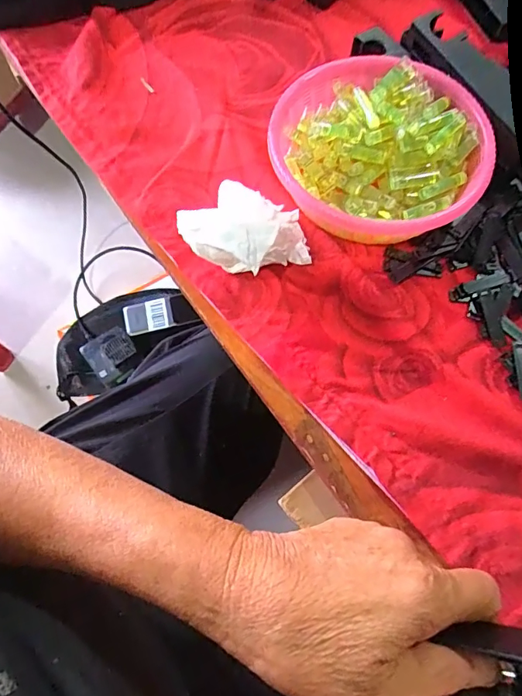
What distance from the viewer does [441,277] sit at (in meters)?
0.366

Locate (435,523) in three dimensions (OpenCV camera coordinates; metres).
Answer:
(0.114, 0.115, 0.301)

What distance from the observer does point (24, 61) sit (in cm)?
44.8

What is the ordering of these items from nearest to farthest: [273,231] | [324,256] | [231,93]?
[273,231], [324,256], [231,93]

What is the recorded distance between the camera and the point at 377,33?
436 millimetres

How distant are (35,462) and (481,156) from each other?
37.0 centimetres

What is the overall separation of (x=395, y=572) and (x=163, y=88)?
44.1cm

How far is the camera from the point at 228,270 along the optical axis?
0.363 m

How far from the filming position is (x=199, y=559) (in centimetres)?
19.8

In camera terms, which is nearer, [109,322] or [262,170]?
[262,170]

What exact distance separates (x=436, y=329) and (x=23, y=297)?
869 mm

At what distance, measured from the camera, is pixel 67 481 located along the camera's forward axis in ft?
0.722

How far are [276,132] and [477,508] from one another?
313 millimetres

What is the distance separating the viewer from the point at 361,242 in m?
0.369

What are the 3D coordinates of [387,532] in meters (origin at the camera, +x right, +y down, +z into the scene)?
(0.061, 0.090, 0.223)

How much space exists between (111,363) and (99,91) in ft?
1.238

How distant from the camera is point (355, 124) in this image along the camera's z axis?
36.9 cm

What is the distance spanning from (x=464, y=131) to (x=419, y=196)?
6.0cm

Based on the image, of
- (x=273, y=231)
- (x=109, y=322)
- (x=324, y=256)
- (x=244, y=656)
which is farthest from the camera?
(x=109, y=322)

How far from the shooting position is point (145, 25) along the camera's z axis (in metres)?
0.461

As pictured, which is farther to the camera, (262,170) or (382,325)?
(262,170)

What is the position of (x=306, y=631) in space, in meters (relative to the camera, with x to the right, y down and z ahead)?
(0.018, 0.114, 0.185)
